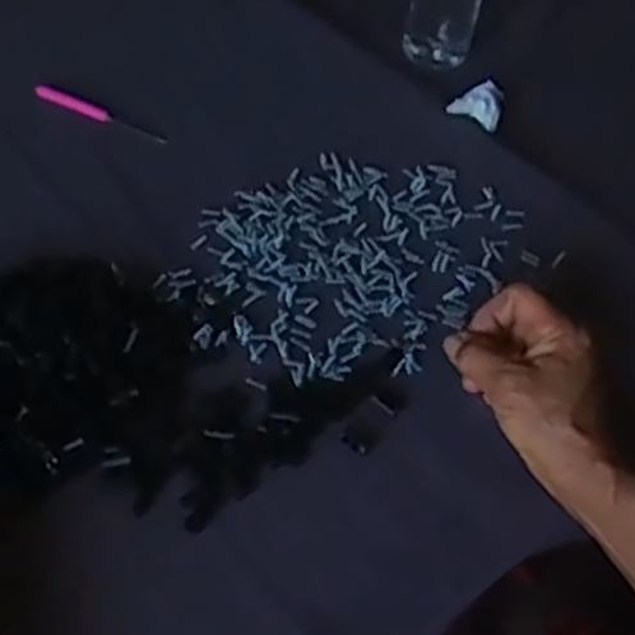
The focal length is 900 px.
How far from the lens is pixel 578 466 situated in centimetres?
46.0

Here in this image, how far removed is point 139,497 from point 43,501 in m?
0.048

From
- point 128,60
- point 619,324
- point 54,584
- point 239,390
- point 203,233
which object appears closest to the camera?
point 54,584

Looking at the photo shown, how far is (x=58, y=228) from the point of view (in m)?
0.605

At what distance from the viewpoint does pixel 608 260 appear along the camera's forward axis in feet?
2.197

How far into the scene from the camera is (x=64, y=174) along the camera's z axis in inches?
25.26

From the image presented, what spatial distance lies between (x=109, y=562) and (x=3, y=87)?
420 millimetres

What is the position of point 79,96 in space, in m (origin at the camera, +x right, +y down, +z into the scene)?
(-0.179, -0.166, 0.686)

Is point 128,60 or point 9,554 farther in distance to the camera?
point 128,60

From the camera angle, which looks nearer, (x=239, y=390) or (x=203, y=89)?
(x=239, y=390)

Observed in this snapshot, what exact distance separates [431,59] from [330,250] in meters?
0.309

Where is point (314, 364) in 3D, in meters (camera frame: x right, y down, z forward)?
(-0.002, 0.028, 0.541)

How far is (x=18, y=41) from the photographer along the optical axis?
0.744 meters

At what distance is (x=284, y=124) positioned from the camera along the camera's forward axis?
2.318 ft

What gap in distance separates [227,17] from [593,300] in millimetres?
401

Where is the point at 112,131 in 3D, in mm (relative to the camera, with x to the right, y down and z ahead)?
(-151, -136, 673)

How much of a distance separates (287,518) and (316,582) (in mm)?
39

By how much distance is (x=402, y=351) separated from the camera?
0.555m

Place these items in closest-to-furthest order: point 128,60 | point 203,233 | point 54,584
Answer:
point 54,584, point 203,233, point 128,60

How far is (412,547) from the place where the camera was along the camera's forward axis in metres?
0.461

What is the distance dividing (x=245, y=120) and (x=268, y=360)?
0.799 feet

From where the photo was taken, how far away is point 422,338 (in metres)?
0.562

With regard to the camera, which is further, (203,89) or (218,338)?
(203,89)
